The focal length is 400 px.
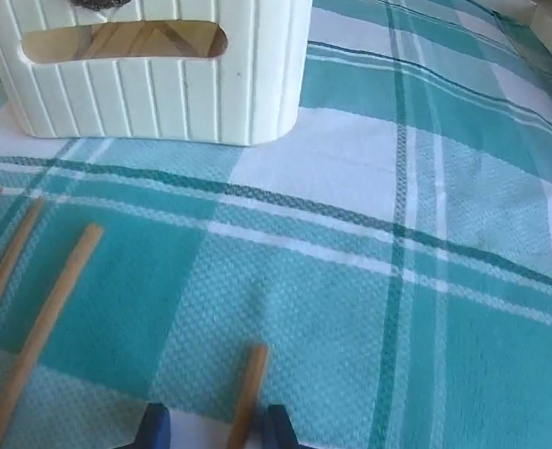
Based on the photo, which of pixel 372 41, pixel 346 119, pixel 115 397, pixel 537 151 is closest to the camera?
pixel 115 397

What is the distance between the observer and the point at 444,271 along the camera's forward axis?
161 mm

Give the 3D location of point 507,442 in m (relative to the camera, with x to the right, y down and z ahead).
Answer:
(0.093, 0.075, 0.117)

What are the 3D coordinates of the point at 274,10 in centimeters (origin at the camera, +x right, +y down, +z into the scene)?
(0.3, -8.5, 14.1)

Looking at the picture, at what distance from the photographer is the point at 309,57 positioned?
0.867ft

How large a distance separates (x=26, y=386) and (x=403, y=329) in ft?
0.46

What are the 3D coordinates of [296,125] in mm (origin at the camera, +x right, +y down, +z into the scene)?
(12, -53, 208)

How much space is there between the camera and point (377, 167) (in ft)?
0.64

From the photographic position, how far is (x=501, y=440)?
11.7 centimetres

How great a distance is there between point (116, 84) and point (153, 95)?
0.02 m

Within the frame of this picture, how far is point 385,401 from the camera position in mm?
124

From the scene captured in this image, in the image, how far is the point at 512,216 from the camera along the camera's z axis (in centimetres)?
19.0

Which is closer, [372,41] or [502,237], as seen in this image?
[502,237]

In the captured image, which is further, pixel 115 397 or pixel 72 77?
pixel 72 77

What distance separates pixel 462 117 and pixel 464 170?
60 millimetres

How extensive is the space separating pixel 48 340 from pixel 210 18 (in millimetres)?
137

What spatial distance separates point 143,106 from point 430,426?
0.18 meters

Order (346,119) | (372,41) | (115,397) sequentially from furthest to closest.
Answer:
1. (372,41)
2. (346,119)
3. (115,397)

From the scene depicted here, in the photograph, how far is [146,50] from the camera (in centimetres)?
15.3

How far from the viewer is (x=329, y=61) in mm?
262

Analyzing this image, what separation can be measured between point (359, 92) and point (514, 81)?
7.92 inches

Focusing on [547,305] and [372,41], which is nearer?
[547,305]

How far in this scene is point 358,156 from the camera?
0.20m
